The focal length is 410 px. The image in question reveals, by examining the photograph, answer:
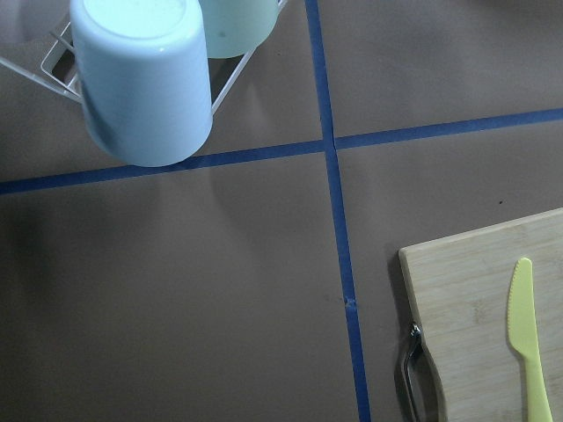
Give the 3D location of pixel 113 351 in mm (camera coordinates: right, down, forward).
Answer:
(-139, 114, 338)

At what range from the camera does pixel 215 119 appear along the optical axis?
0.336m

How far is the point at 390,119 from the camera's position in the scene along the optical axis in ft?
1.113

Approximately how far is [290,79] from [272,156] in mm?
65

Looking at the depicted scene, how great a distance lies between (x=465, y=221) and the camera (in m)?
0.342

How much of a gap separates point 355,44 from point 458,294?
0.725 ft

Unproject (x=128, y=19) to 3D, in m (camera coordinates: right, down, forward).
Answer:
(-0.066, -0.083, 0.176)

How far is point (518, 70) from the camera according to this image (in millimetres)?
340

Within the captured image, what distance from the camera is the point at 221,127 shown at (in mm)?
336

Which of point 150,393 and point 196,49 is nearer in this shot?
point 196,49

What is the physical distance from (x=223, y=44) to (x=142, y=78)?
0.226ft

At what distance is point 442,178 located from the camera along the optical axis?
0.341 m

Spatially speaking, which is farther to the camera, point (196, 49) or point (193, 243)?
point (193, 243)

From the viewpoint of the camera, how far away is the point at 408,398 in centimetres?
34.5

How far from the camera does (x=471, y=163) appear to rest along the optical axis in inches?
13.44

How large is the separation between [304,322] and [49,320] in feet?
0.690

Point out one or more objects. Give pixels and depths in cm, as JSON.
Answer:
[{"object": "rack", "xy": [72, 90], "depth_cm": 32.8}]
